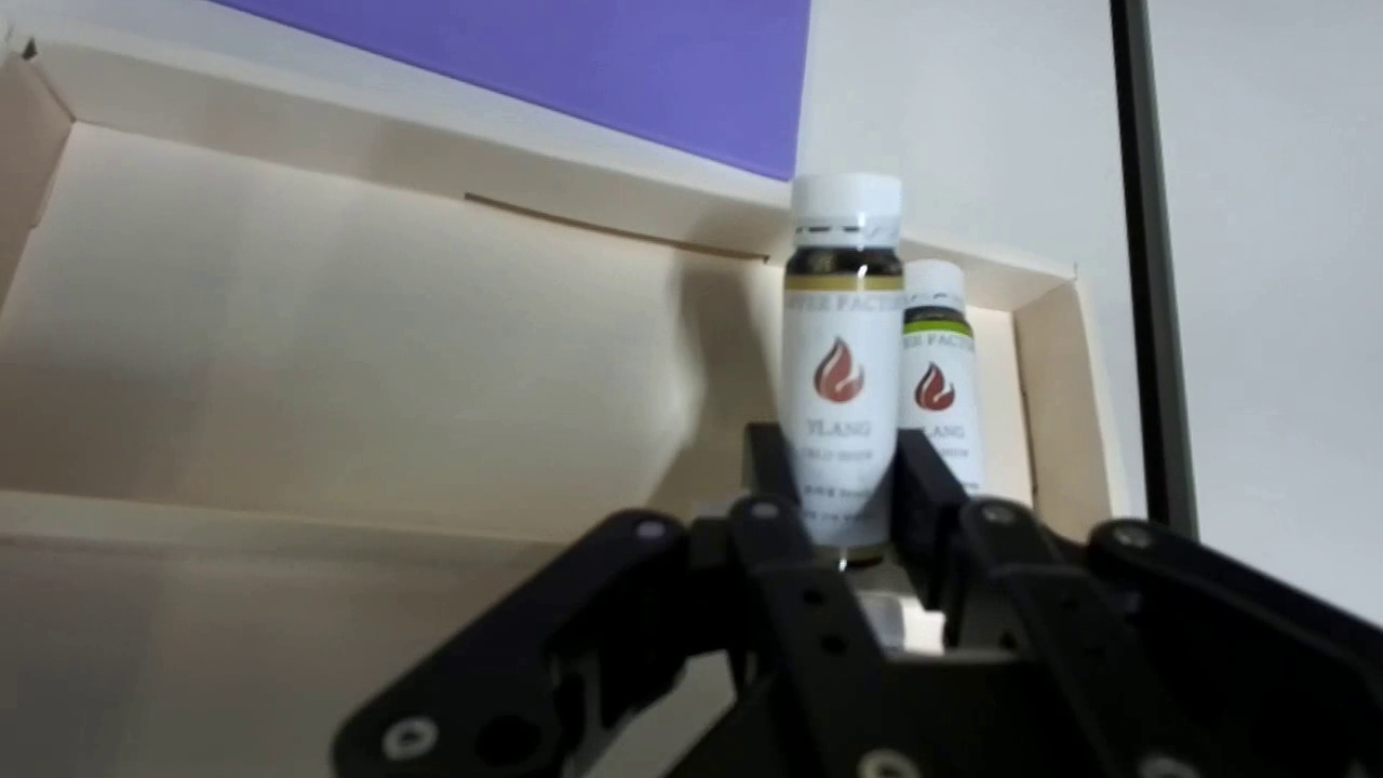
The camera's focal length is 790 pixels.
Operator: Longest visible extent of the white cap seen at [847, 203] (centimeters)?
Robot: 2.1 centimeters
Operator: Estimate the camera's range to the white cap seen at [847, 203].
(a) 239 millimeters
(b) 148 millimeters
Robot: b
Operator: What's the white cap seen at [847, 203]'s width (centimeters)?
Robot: 1.3 centimeters
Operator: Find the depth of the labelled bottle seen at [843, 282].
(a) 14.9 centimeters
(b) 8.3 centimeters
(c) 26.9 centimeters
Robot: a
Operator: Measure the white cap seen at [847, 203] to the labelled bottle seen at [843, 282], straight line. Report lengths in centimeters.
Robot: 1.5 centimeters
